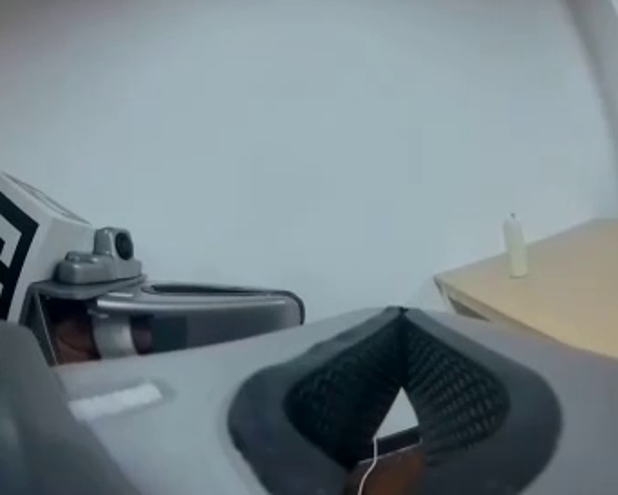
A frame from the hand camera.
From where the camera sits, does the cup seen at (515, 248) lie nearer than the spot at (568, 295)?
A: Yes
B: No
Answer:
B
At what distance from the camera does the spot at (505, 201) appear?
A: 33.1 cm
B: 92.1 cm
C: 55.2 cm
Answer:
B
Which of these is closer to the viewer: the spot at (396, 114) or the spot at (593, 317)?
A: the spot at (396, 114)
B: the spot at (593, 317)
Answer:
B
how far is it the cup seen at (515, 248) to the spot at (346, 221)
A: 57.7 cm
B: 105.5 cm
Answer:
A
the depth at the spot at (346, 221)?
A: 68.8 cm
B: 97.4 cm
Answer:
B
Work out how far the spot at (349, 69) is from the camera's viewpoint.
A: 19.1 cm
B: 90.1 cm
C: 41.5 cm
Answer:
B
